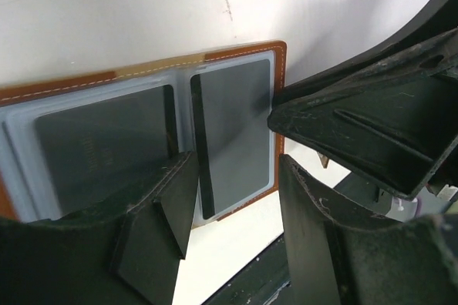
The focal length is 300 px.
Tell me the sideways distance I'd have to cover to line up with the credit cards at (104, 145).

5.4 cm to the left to line up with the credit cards at (104, 145).

